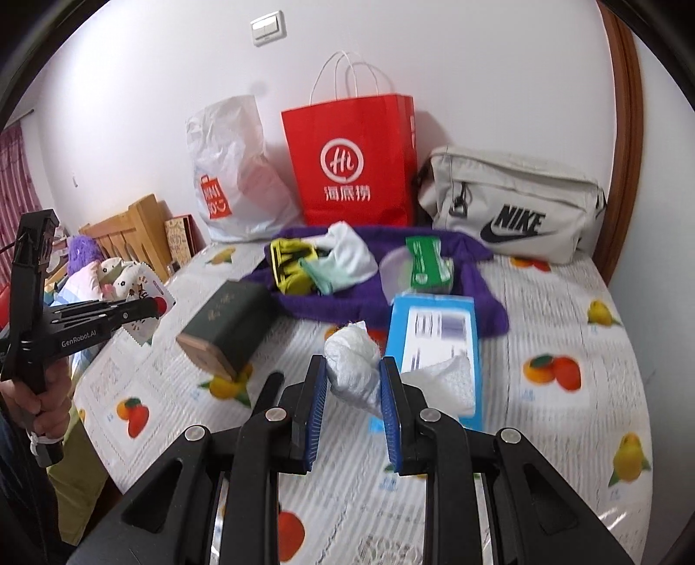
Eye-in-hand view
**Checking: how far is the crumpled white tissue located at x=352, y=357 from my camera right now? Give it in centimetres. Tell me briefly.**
Maybe 11.3 centimetres.

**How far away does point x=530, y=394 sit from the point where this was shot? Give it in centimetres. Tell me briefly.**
About 22.8 centimetres.

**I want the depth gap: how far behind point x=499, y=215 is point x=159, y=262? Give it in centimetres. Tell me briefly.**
Looks like 48.7 centimetres.

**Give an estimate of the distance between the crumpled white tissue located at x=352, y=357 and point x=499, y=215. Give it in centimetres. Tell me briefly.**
About 39.9 centimetres.

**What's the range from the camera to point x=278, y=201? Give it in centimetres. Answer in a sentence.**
That's 53.1 centimetres.

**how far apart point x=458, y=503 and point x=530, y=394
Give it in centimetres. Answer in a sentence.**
It comes to 26.0 centimetres.

